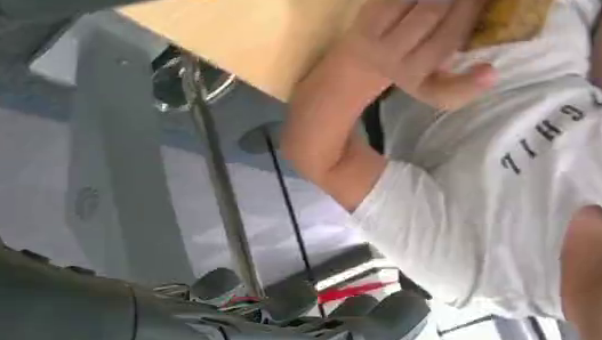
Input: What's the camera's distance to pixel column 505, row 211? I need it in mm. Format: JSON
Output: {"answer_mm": 652}
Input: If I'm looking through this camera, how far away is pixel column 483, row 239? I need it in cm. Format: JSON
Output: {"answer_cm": 64.2}
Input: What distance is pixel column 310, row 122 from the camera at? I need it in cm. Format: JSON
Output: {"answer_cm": 56.7}
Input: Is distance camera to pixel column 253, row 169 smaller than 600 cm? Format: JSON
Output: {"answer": true}
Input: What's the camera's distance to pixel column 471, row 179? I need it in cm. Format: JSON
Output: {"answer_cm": 67.0}
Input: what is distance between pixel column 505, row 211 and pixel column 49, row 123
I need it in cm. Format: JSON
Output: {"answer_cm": 165.4}
